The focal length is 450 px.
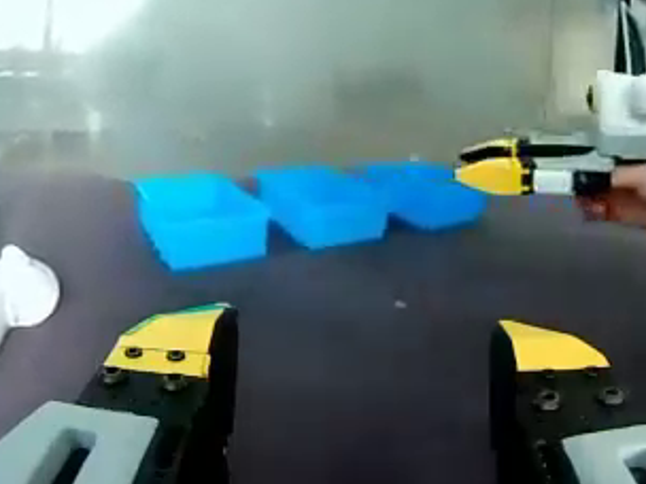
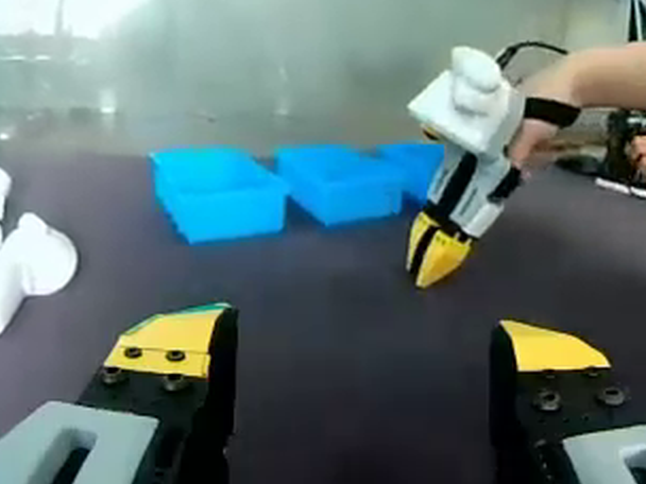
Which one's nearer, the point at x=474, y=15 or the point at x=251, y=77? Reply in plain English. Looking at the point at x=474, y=15 and the point at x=251, y=77, what sits nearer the lens is the point at x=251, y=77.
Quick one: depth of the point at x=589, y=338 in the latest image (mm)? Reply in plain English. Looking through the camera, the point at x=589, y=338 in the latest image is about 313 mm away.
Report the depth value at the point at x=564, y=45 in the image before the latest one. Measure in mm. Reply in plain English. From the lens, the point at x=564, y=45 in the image before the latest one is about 1079 mm away.
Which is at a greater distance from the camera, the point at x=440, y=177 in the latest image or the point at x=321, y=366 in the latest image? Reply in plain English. Seen from the camera, of the point at x=440, y=177 in the latest image and the point at x=321, y=366 in the latest image the further one is the point at x=440, y=177 in the latest image.
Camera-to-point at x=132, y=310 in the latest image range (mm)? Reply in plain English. In camera coordinates, the point at x=132, y=310 in the latest image has a depth of 323 mm.
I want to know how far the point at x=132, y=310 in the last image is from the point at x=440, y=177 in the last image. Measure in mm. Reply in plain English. distance from the point at x=132, y=310 in the last image to the point at x=440, y=177 in the last image is roughly 297 mm
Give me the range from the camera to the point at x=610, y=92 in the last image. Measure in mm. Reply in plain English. Relative to the camera, the point at x=610, y=92 in the last image sits at a depth of 298 mm.
